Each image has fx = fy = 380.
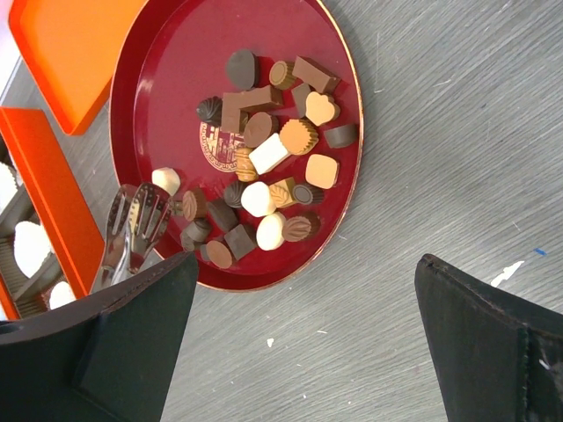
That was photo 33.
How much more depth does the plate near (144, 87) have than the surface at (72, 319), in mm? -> 351 mm.
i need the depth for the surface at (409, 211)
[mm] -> 295 mm.
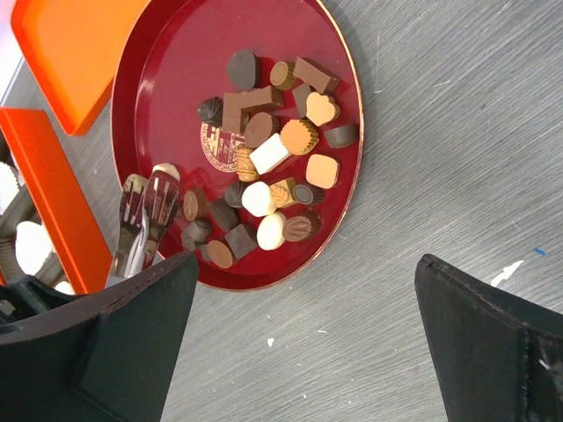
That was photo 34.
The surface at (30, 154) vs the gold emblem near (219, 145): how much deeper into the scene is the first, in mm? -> 122 mm.
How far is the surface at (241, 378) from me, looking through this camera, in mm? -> 423 mm.
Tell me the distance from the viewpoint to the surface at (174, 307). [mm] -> 129 mm.
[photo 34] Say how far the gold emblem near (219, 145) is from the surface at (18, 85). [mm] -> 399 mm.
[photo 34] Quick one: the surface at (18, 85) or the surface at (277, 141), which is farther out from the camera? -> The surface at (18, 85).
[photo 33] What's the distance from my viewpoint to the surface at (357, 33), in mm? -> 299 mm.
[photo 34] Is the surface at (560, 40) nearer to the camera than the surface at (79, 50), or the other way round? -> The surface at (560, 40).
